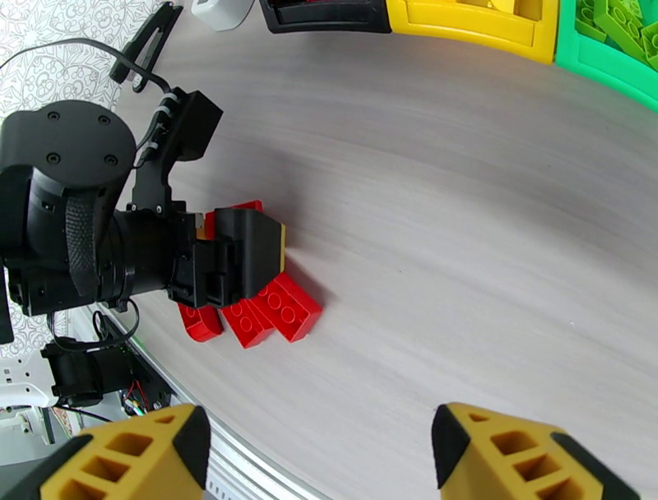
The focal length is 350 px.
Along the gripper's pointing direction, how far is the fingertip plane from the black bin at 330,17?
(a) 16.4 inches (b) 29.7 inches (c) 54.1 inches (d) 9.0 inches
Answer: (d) 9.0 inches
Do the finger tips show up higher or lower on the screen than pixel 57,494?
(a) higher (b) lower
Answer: (a) higher
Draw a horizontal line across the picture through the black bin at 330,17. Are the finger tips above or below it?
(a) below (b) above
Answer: (a) below
